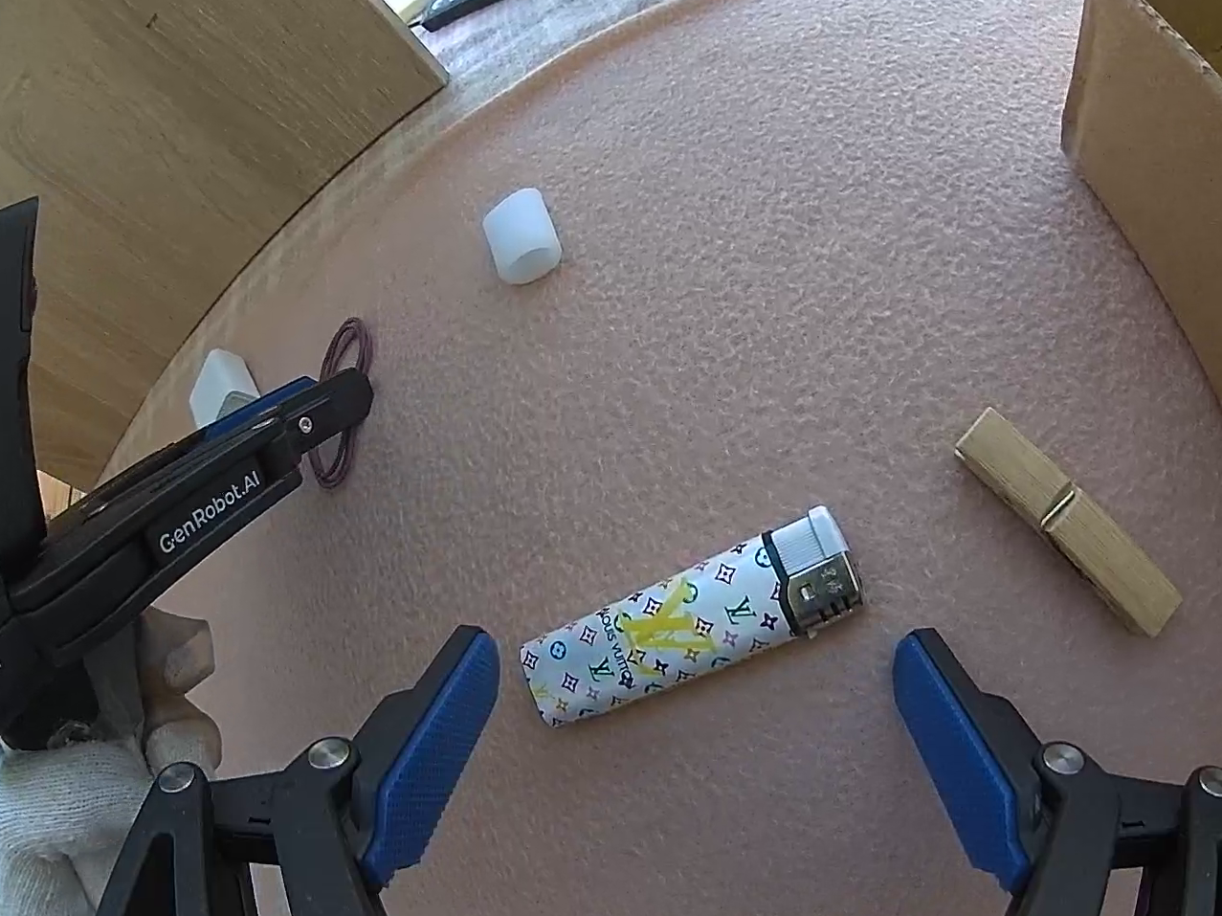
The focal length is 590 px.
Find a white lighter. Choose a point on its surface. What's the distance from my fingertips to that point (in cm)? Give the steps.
Where the fingertips would meet: pixel (697, 638), depth ≈ 12.9 cm
White lighter: pixel (783, 582), depth ≈ 11.9 cm
Ahead = object depth - fingertip depth = 11.9 - 12.9 = -1.0 cm
Right of the fingertips ≈ 1.7 cm
Down from the fingertips ≈ -1.5 cm
Straight-line distance = √(ahead² + right² + down²) = √((-1.0)² + 1.7² + (-1.5)²) = 2.5 cm
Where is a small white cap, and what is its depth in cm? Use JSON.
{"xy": [522, 236], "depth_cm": 16.2}
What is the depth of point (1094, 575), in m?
0.096
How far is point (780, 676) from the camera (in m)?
0.125
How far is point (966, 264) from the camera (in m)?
0.127
